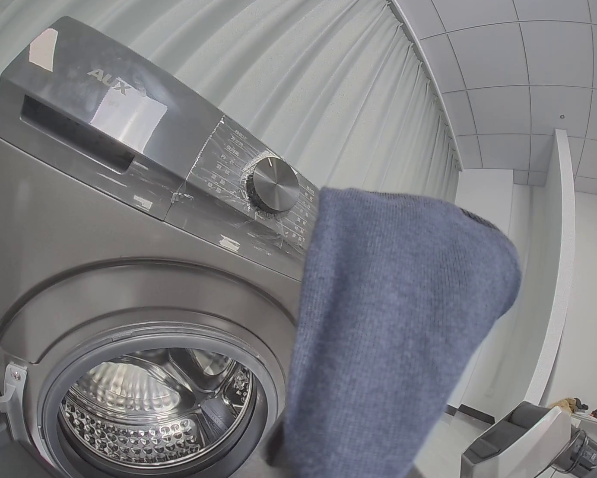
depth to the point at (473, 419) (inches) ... 56.5
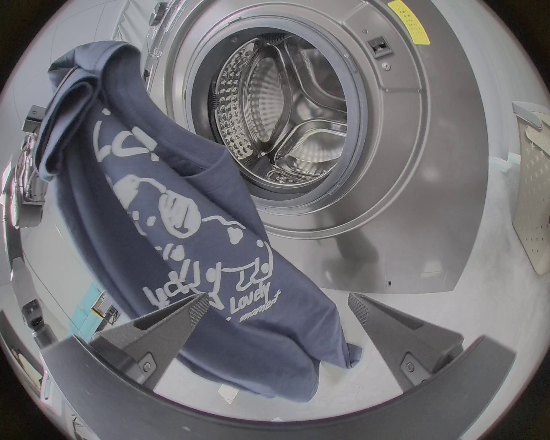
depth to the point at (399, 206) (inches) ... 6.5
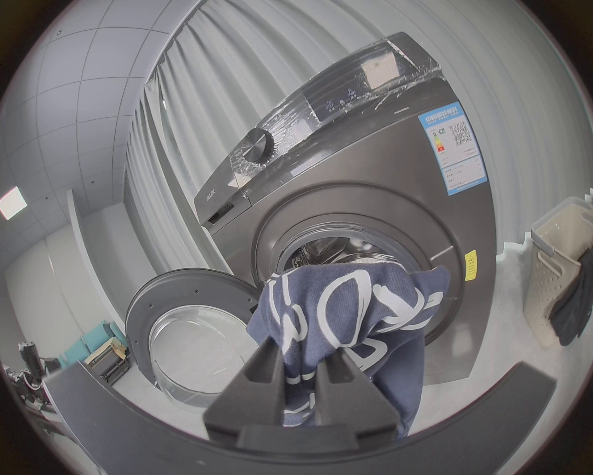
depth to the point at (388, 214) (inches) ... 8.5
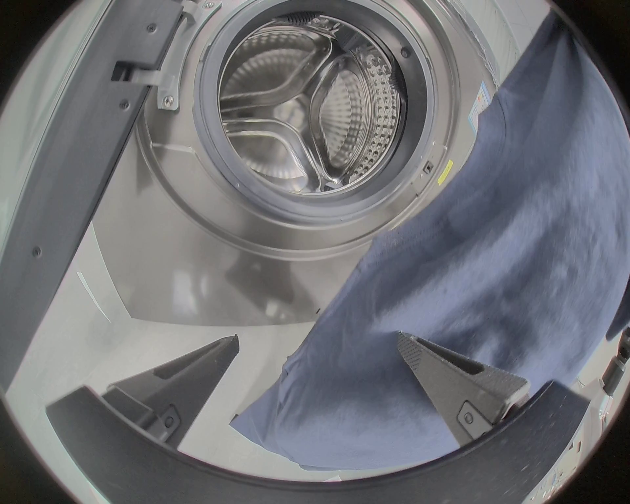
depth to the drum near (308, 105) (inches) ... 13.8
